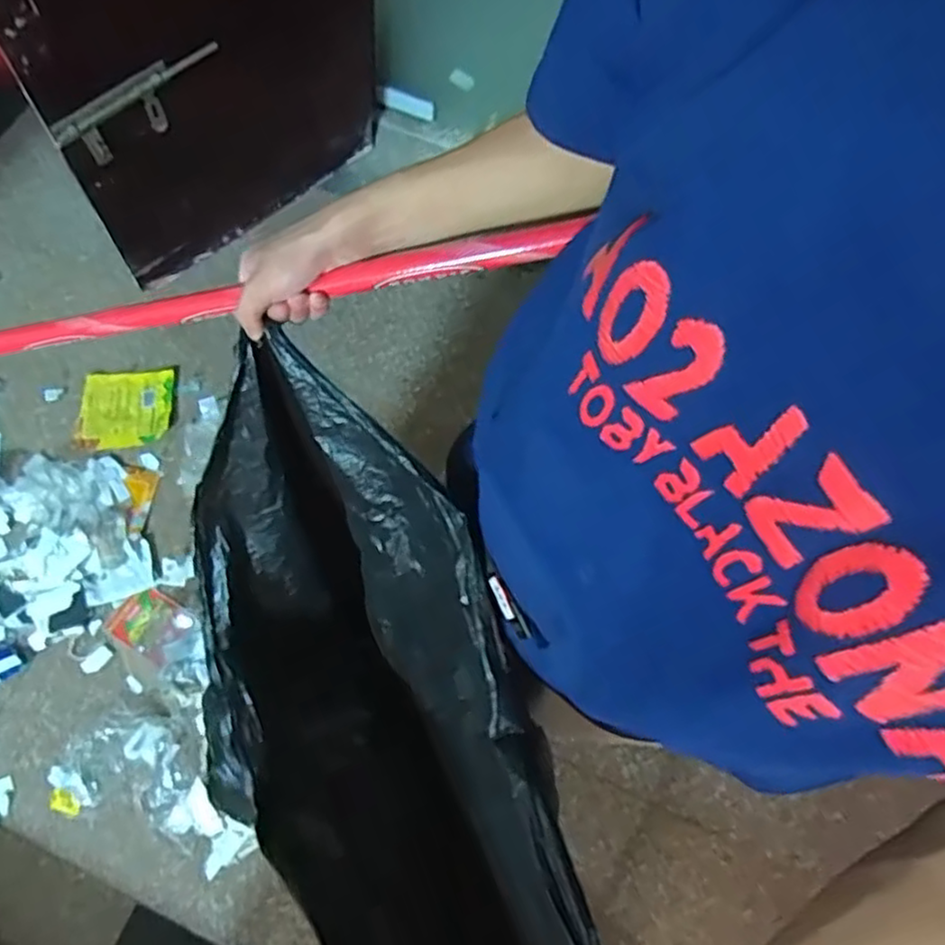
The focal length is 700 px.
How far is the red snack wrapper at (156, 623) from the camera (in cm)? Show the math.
Opposite edges: (134, 595), (192, 645)
True size ≈ 15.2 cm
Size in pixels = √((192 - 134)² + (645 - 595)²) = 77 px
Depth = focal length × true size / size in pixels = 700 × 15.2 / 77 = 138.2 cm
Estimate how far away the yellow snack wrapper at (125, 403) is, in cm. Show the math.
Opposite edges: (79, 409), (174, 409)
True size ≈ 21.0 cm
Size in pixels = 174 - 79 = 95 px
Depth = focal length × true size / size in pixels = 700 × 21.0 / 95 = 154.7 cm
